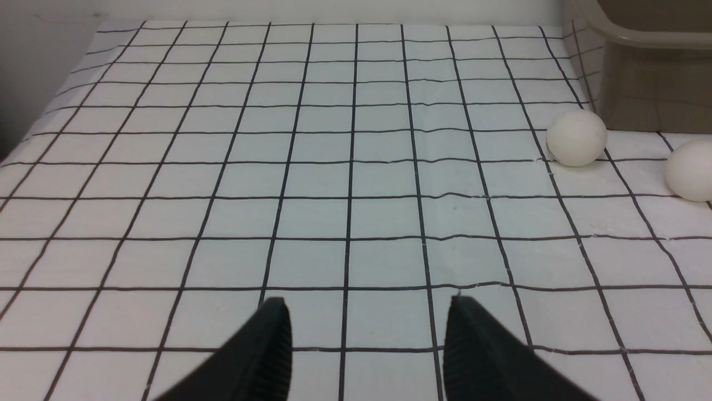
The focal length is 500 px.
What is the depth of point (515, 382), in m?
0.08
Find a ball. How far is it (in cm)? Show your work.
Position in the image: (577, 132)
Edge pixels: (557, 118), (596, 158)
Size in the image = √((596 - 557)² + (158 - 118)²) = 56 px
Real size ≈ 4.0 cm
Distance = focal length · real size / size in the image = 500 · 4.0 / 56 = 35.7 cm
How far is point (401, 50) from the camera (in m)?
0.52
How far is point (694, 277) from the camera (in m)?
0.29
